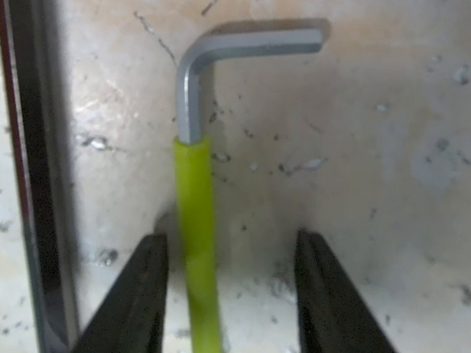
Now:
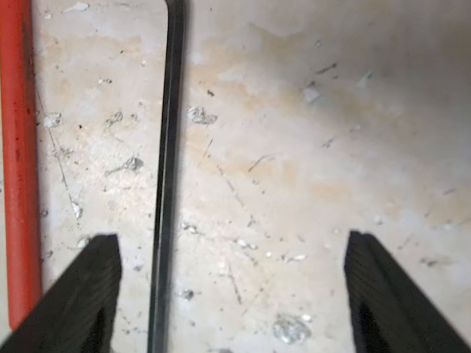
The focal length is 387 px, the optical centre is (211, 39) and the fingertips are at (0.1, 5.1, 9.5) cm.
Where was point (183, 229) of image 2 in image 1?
[80, 145]
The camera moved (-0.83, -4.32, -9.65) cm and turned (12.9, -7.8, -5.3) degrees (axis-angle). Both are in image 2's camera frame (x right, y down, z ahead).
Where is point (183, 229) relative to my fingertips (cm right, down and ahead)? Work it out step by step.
Same point in image 1: (80, 145)
Lens distortion: small
Without the rotation = (80, 145) rotated by (-12.9, 7.8, 5.3) degrees = (114, 229)
Disparity in x = 114 - 183 = -69 px
Pixels from centre = 114 - 211 = -97 px
Depth = (focal length · move right - pixels from centre · move ahead) / disparity = (387 · (-0.83) - (-97) · (-9.65)) / (-69) = (-321.21 - 936.05) / (-69) = -1257.26 / (-69) = 18.2 cm
Right of the camera ≈ -1.3 cm
Down from the camera ≈ 8.4 cm
From the fingertips = (right, down, depth) - fingertips = (-1.3, 8.4, 18.2) - (0.1, 5.1, 9.5) = (-1.4, 3.3, 8.7) cm
If I closed now, would that point be between the fingertips? no
